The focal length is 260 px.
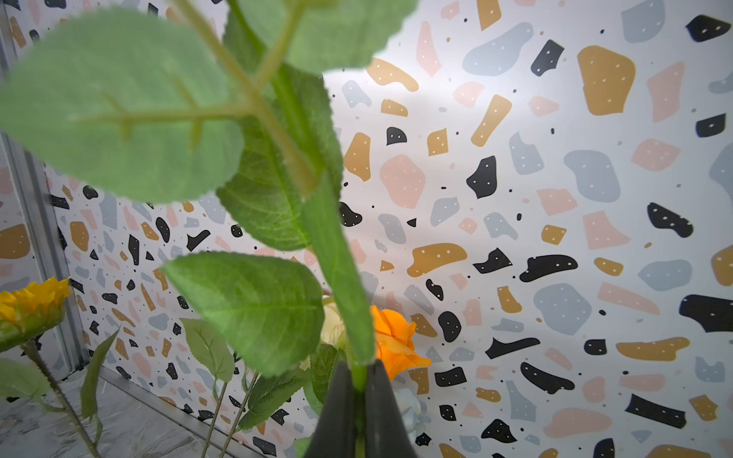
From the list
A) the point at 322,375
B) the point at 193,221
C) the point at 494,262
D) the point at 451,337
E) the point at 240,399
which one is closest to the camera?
the point at 322,375

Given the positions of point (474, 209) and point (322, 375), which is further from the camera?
point (474, 209)

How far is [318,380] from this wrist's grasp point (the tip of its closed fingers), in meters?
0.181

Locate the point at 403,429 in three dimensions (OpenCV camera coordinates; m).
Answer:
(0.011, 0.047, 0.064)

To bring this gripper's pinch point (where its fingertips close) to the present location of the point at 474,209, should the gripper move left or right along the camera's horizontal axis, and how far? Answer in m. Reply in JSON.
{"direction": "right", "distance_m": 0.134}

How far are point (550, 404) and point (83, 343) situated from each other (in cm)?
97.6

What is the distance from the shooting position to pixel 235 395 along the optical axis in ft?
1.705

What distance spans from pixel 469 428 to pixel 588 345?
0.198 metres

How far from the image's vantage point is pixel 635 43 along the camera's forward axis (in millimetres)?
229

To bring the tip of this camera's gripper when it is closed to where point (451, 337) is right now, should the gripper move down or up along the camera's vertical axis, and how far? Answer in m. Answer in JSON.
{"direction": "down", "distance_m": 0.090}

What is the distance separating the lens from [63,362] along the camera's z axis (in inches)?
24.14

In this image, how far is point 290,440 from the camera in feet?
1.659

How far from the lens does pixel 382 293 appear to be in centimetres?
36.8

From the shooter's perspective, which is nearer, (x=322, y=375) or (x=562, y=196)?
(x=322, y=375)

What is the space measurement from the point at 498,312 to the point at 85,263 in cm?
79.1

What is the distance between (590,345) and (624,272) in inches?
3.50

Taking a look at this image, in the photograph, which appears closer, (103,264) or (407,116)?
(407,116)

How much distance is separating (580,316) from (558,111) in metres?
0.214

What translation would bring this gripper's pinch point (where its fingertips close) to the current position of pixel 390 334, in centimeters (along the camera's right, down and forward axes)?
(2.6, 4.1, 14.0)

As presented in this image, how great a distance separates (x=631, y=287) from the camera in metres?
0.273

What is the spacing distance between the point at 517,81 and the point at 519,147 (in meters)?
0.062

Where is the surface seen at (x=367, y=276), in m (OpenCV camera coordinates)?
(0.008, 0.065, 0.368)

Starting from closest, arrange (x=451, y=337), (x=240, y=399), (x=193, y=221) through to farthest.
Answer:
(x=451, y=337) → (x=193, y=221) → (x=240, y=399)

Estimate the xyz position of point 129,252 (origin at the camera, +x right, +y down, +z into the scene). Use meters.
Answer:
(-0.446, 0.044, 0.495)

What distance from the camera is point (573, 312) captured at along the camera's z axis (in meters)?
0.296

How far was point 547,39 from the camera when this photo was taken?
24.7 cm

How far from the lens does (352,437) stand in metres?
0.067
